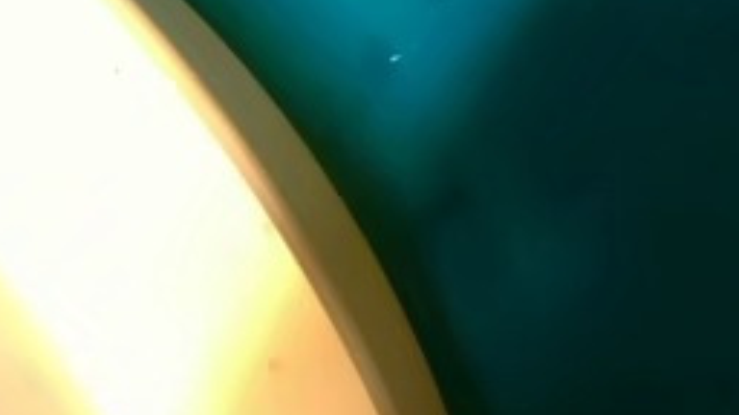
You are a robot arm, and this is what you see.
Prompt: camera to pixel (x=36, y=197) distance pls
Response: 12.1 cm.

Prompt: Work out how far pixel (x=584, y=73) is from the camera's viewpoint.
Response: 8.2 cm.

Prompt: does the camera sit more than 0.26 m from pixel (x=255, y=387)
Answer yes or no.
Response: No.

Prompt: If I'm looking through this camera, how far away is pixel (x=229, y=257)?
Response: 10.8 cm.

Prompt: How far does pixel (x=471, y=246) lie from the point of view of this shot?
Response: 9.0 cm.

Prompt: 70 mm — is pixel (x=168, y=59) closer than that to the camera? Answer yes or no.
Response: No.

